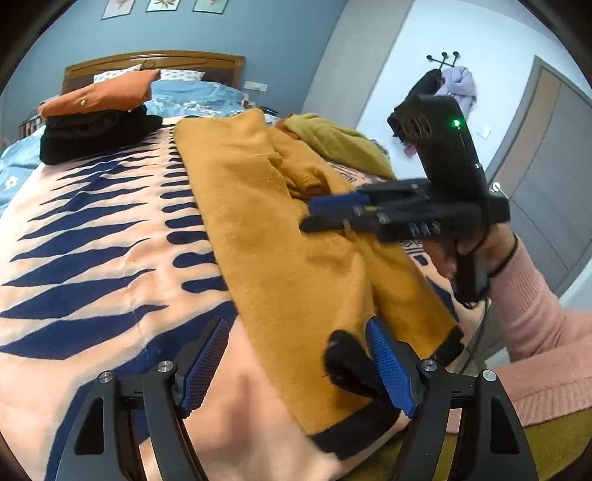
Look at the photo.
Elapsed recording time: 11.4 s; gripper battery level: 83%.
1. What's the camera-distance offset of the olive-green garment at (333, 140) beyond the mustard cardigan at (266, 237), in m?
0.311
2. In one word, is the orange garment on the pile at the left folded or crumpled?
Folded
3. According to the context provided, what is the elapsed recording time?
The elapsed recording time is 11.4 s.
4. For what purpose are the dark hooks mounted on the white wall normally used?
Hanging clothes or bags
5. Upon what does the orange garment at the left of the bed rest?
Black garments
